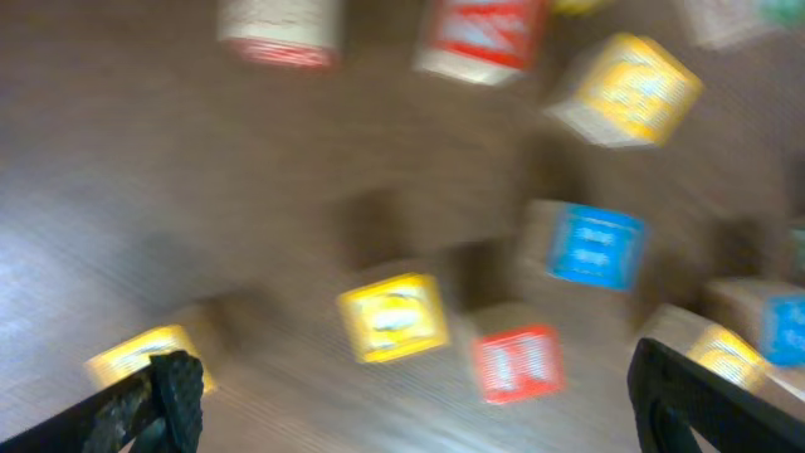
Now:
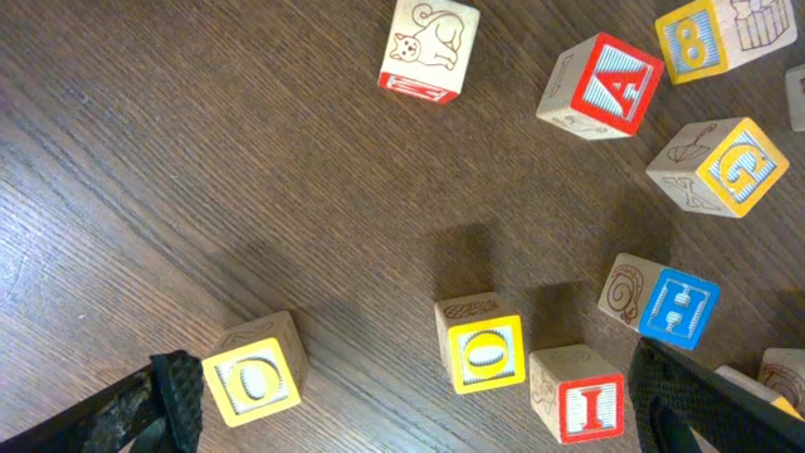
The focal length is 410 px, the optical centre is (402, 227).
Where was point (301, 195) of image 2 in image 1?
[191, 183]
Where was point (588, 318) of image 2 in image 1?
[512, 273]
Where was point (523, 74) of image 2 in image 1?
[402, 27]
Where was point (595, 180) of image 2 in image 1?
[497, 127]
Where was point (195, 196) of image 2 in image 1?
[83, 198]
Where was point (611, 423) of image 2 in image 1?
[537, 375]
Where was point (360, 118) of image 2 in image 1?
[239, 96]
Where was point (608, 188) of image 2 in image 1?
[512, 133]
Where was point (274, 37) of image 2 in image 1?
[137, 24]
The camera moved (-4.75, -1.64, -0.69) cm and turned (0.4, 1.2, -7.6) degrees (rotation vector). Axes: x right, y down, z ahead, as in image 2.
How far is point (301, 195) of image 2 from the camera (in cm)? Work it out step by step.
Match in image 1: (191, 183)
Lens distortion: small
With the camera's turn undone = (191, 183) rotated by (-0.4, -1.2, 7.6) degrees = (188, 157)
Parallax in x = 188 − 301 = -113 px
Pixels from centre = 188 − 402 = -214 px
Depth = (focal length × move right − pixels from centre × move ahead) ÷ parallax = (410 × (-4.75) − (-214) × (-0.69)) ÷ (-113) = (-1947.5 − 147.66) ÷ (-113) = -2095.16 ÷ (-113) = 18.5 cm
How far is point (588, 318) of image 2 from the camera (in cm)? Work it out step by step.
Match in image 1: (512, 273)
Lens distortion: small
With the camera's turn undone = (512, 273) rotated by (-0.4, -1.2, 7.6) degrees = (496, 289)
Parallax in x = 496 − 588 = -92 px
Pixels from centre = 496 − 402 = 94 px
Depth = (focal length × move right − pixels from centre × move ahead) ÷ parallax = (410 × (-4.75) − 94 × (-0.69)) ÷ (-92) = (-1947.5 − (-64.86)) ÷ (-92) = -1882.64 ÷ (-92) = 20.5 cm
